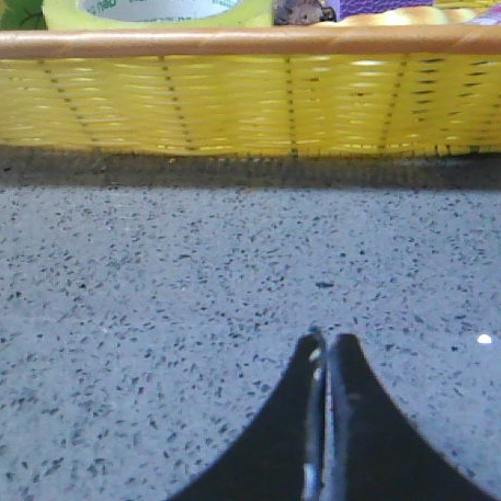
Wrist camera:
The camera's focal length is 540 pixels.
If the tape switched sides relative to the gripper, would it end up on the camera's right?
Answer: yes
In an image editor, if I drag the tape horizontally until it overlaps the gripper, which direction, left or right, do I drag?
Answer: right
